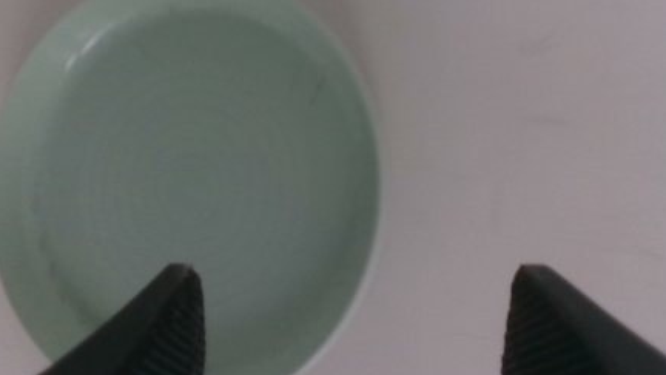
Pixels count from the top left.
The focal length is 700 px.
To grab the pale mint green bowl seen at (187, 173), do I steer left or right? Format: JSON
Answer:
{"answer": "left"}
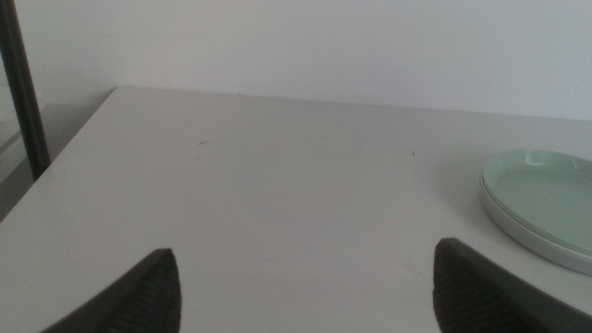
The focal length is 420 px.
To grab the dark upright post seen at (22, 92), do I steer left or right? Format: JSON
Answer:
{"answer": "left"}
